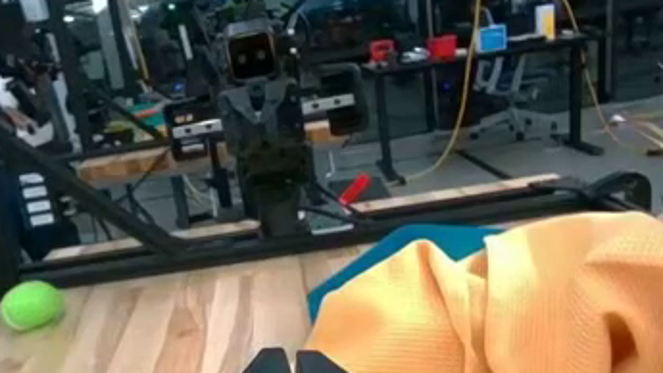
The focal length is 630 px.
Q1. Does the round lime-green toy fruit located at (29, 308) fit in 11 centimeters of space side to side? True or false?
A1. True.

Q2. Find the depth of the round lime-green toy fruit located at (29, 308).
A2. Around 65.8 centimeters.

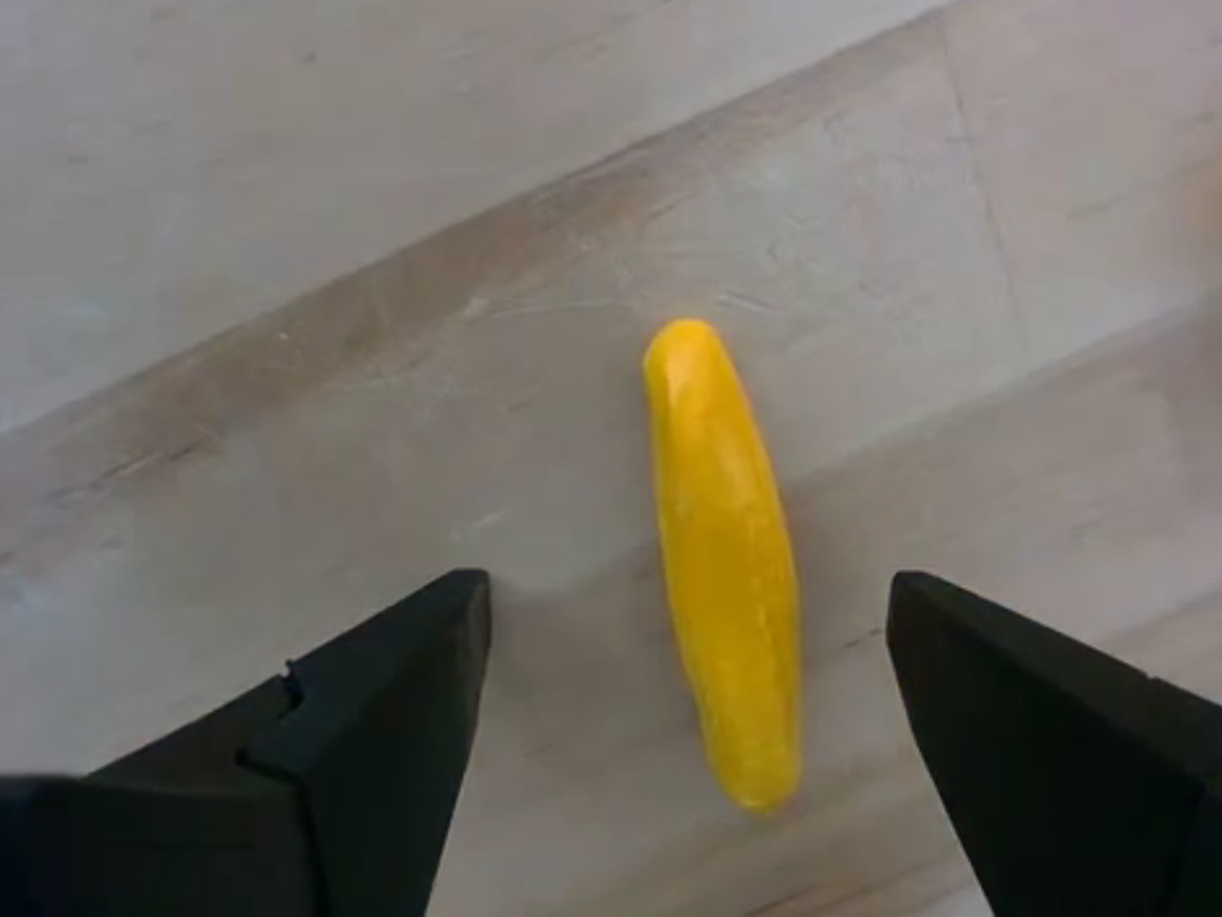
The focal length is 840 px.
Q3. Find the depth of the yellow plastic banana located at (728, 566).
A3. Around 10.3 centimeters.

